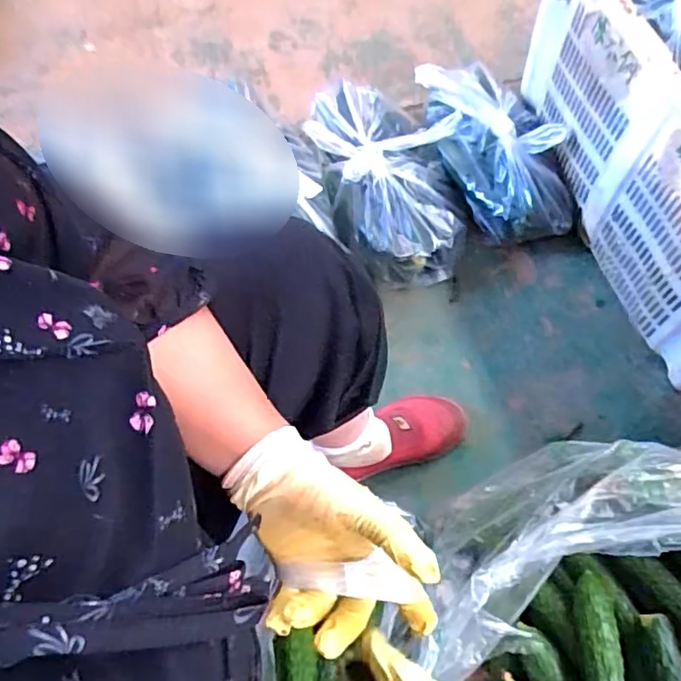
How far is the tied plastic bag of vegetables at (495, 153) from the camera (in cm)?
94.5
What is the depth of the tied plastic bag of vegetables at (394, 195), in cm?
94.3
